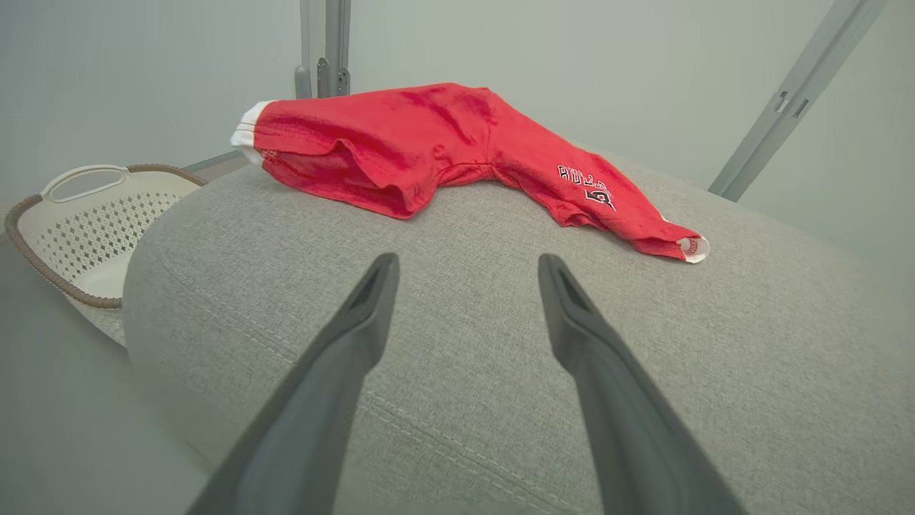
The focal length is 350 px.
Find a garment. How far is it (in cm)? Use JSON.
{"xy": [363, 149], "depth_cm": 25.2}
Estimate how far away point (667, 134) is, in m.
0.710
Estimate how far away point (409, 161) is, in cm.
25.5
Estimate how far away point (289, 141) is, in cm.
24.2
